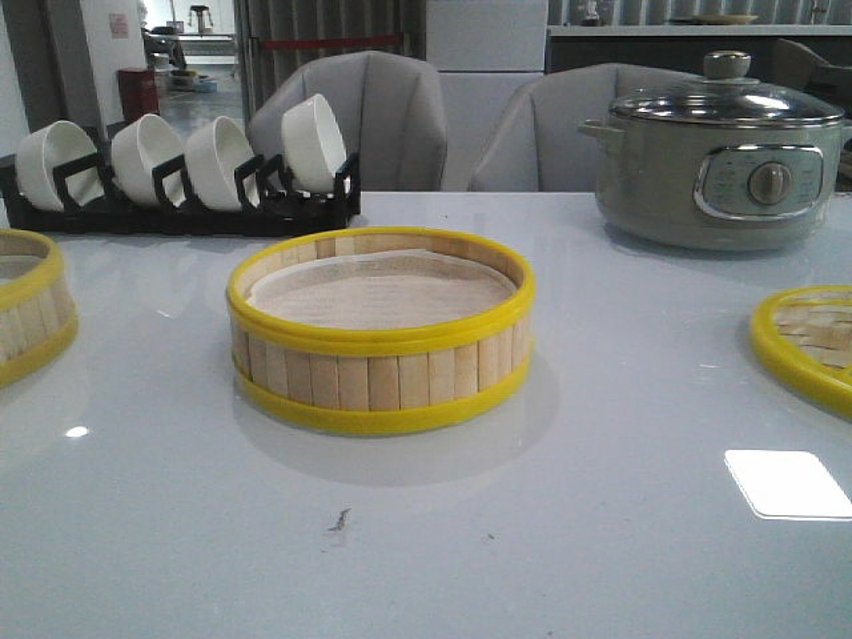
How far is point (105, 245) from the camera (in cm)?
75.6
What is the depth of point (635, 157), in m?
0.688
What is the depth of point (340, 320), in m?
0.487
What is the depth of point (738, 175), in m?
0.629
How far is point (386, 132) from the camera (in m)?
1.539
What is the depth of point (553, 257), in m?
0.711
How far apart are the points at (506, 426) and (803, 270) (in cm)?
42.7
